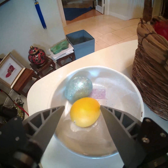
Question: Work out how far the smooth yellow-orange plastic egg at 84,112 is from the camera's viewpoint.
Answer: 11.0 cm

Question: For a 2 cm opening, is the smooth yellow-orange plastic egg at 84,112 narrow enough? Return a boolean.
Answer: false

